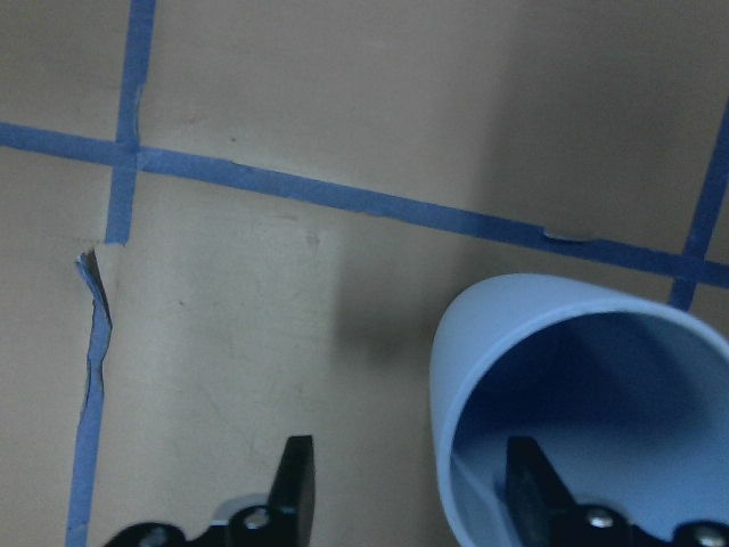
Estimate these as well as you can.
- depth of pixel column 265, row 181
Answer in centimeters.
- The camera sees pixel column 265, row 181 at a depth of 21.8 centimeters.
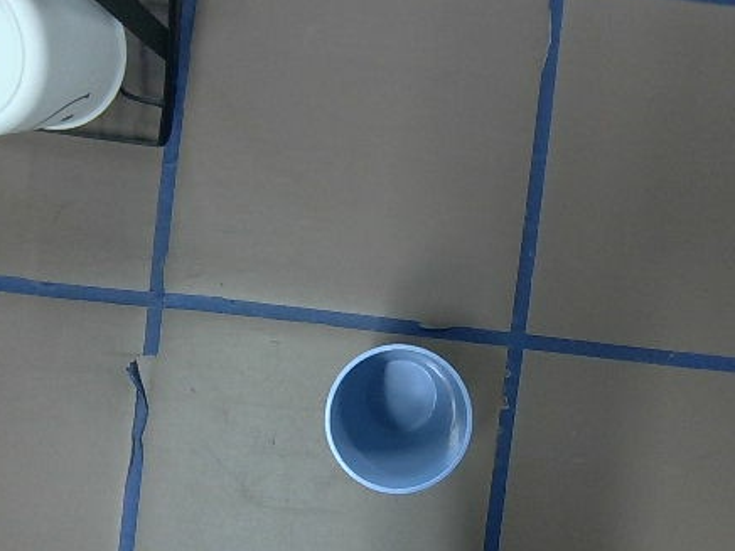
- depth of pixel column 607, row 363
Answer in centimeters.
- The camera sees pixel column 607, row 363 at a depth of 50.9 centimeters.
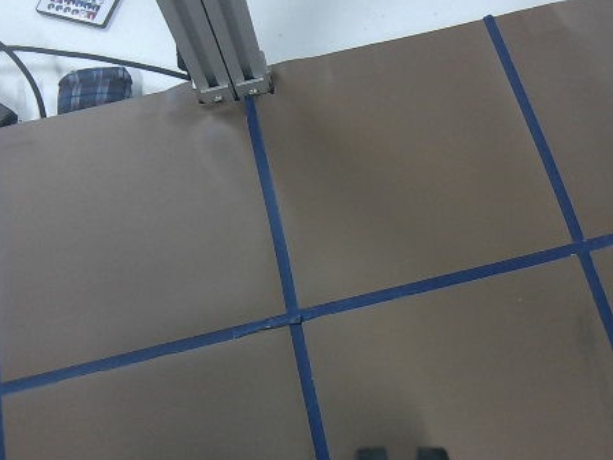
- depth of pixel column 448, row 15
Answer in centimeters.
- The camera sees pixel column 448, row 15 at a depth of 68.0 centimeters.
